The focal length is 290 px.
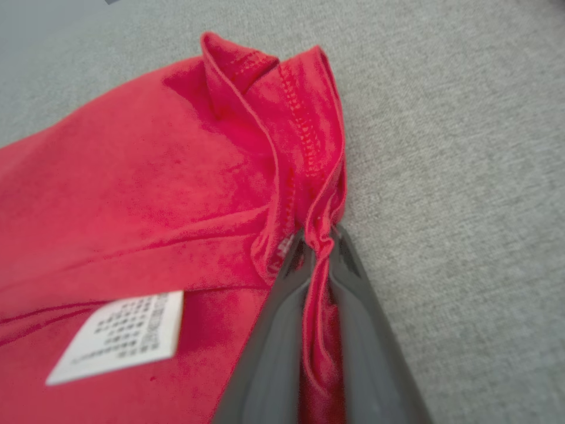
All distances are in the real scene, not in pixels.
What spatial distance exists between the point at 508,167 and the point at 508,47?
0.054m

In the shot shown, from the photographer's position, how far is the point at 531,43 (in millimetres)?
98

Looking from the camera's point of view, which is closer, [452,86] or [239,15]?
[452,86]

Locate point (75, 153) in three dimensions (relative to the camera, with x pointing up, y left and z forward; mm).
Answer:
(23, 80, 118)

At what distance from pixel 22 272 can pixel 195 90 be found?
3.74 inches

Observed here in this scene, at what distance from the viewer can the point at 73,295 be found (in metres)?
0.104

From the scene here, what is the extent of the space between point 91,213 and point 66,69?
0.145m

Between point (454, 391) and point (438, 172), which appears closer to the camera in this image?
point (454, 391)

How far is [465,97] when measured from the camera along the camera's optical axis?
9.8 centimetres

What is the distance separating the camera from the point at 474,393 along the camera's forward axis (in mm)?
69

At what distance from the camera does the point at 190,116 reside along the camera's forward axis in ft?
0.369

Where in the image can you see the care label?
[119, 336]

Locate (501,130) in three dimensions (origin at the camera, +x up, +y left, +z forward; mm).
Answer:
(27, -73, 89)

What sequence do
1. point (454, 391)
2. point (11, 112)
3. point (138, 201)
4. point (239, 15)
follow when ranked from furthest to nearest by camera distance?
1. point (11, 112)
2. point (239, 15)
3. point (138, 201)
4. point (454, 391)

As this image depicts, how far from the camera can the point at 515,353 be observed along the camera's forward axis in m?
0.068

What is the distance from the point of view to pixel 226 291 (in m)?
0.094

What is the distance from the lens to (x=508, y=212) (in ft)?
0.263
